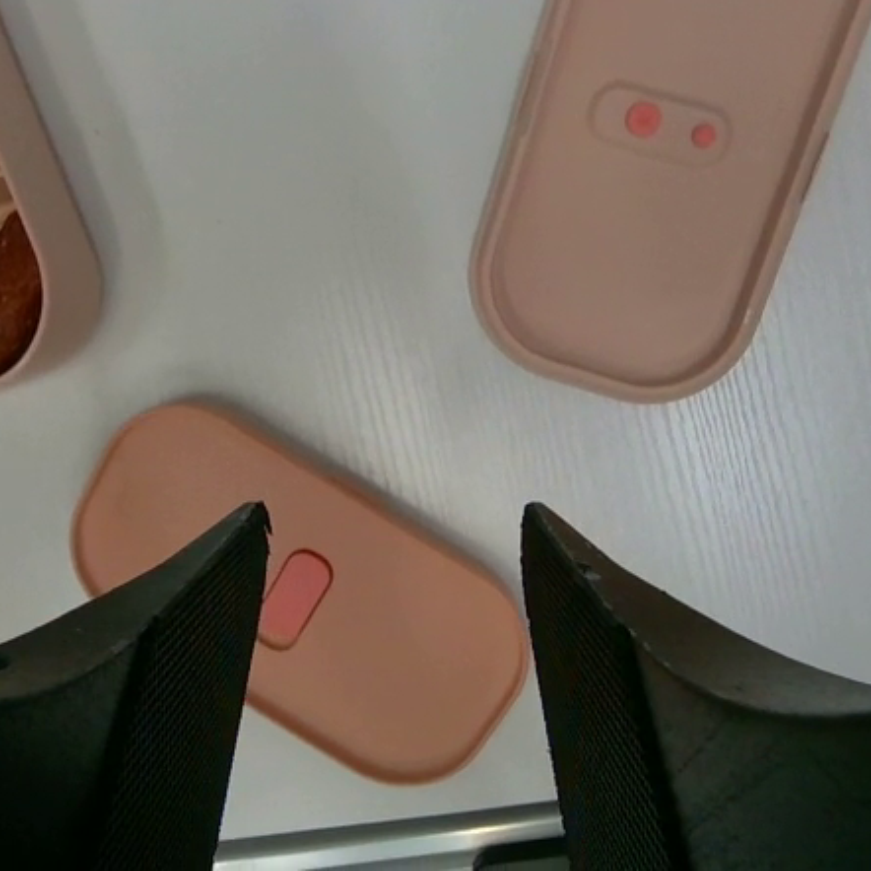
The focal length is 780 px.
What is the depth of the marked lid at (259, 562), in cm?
31.1
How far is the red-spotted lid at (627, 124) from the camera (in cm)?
26.5
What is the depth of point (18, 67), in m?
0.294
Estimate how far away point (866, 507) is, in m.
0.279
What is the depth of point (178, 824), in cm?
9.0
